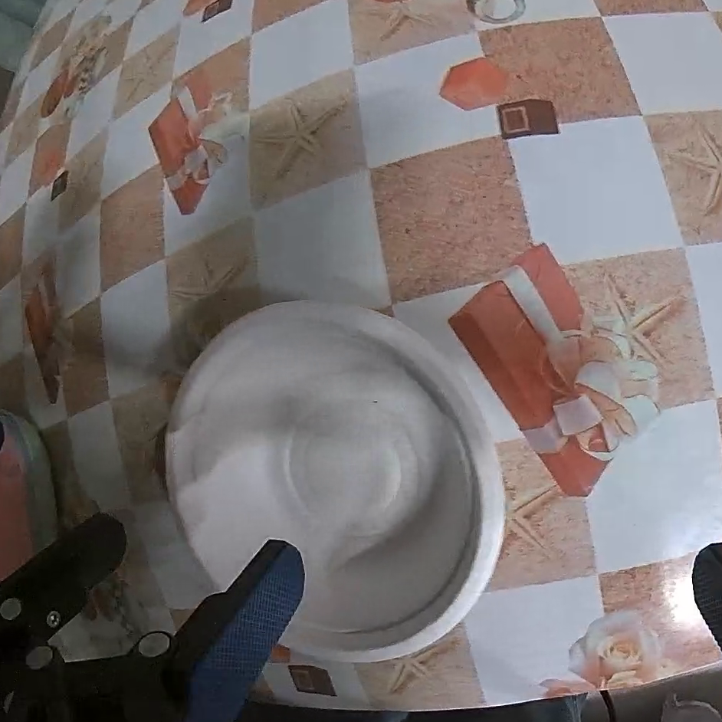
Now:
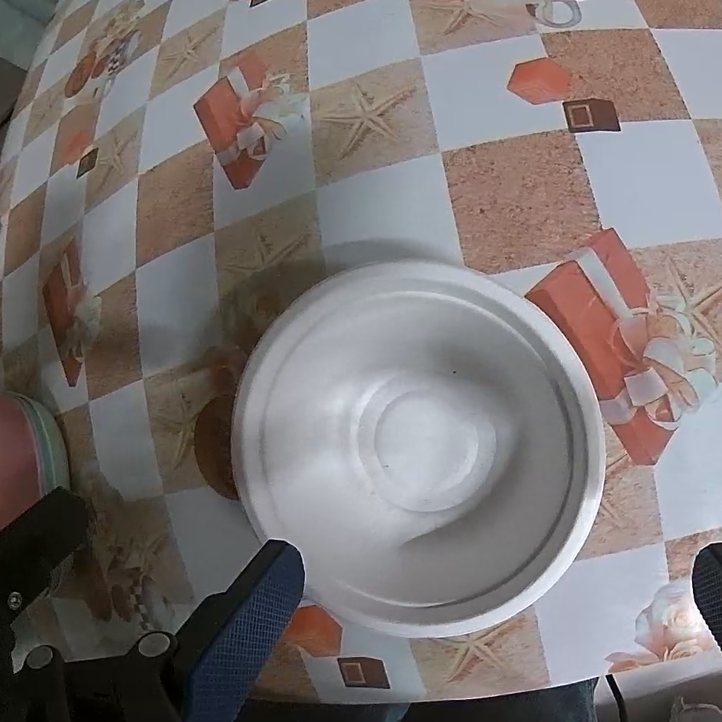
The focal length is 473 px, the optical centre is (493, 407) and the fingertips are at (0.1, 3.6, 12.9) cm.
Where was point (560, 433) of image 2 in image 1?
[464, 470]
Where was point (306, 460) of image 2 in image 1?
[239, 484]
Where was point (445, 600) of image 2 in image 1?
[364, 627]
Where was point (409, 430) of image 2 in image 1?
[337, 457]
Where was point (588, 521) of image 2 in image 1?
[489, 560]
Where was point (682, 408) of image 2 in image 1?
[618, 437]
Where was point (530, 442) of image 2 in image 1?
[445, 474]
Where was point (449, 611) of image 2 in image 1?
[368, 637]
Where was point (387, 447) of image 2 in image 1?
[316, 472]
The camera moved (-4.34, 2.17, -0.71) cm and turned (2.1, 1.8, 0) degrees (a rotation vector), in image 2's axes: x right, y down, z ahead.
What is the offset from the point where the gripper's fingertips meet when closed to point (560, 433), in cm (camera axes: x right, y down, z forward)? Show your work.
In image 1: (464, 470)
Lens distortion: small
Corrected for the turn = (464, 470) rotated by (-2.1, -1.8, 0) degrees = (449, 488)
Parallax in x = 449 − 560 = -111 px
Pixels from centre = 449 − 493 = -44 px
Depth = (focal length × move right − pixels from centre × move ahead) / parallax = (473 × (-4.34) − (-44) × (-0.71)) / (-111) = (-2052.82 − 31.24) / (-111) = -2084.06 / (-111) = 18.8 cm
Right of the camera = (x − centre x) × depth / focal length = (560 − 493) × 18.8 / 473 = 2.7 cm
Down from the camera = (y − centre y) × depth / focal length = (433 − 407) × 18.8 / 473 = 1.0 cm
From the fingertips = (right, down, depth) − fingertips = (2.7, 1.0, 18.8) − (0.1, 3.6, 12.9) = (2.6, -2.6, 5.9) cm
Between the fingers? no
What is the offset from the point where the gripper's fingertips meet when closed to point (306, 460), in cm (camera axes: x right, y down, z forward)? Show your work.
In image 1: (239, 484)
Lens distortion: too large to triangulate
Estimated depth ≈ 20.4 cm
Right of the camera ≈ -8.6 cm
Down from the camera ≈ 2.4 cm
From the fingertips = (right, down, depth) − fingertips = (-8.6, 2.4, 20.4) − (0.1, 3.6, 12.9) = (-8.7, -1.2, 7.5) cm
Between the fingers? no
